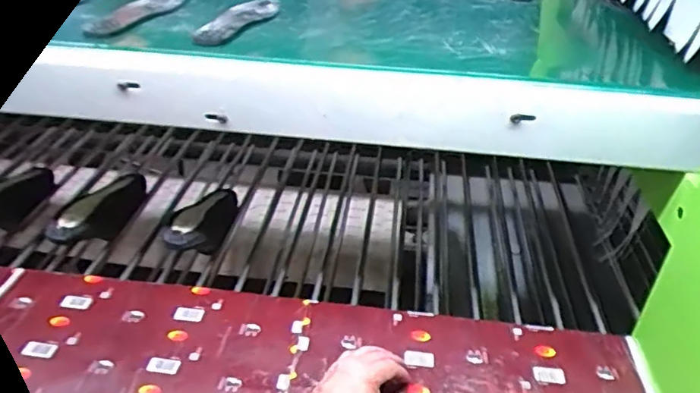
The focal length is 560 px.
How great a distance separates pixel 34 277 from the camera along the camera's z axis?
89.2 centimetres

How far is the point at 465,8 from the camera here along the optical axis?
3.455 ft

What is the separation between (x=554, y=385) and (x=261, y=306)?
42.6 centimetres

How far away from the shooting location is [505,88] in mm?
700

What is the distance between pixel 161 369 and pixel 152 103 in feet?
1.172

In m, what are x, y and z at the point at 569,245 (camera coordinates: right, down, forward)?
(0.543, 0.121, 1.400)

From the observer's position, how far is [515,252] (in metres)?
1.430

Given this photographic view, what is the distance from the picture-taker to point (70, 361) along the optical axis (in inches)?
29.69

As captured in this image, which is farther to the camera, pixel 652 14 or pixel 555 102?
pixel 652 14

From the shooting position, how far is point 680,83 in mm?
787

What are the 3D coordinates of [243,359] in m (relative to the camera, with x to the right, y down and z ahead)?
(-0.146, 0.224, 0.772)

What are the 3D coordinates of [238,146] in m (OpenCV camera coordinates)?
(-0.363, -0.164, 1.829)

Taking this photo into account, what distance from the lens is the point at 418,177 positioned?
1.852m

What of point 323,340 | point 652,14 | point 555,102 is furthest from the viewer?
point 652,14

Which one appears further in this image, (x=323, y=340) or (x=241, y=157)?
(x=241, y=157)

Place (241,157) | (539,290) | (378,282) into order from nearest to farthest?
(539,290) → (378,282) → (241,157)

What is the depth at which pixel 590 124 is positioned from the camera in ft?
2.308

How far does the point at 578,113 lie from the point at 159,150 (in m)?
1.557

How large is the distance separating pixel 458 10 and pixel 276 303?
0.628 meters

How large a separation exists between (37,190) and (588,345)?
1051 mm

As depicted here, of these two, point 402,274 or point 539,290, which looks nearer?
point 539,290

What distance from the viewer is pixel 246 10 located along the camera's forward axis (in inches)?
40.18

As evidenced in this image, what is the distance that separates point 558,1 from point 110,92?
1129 mm
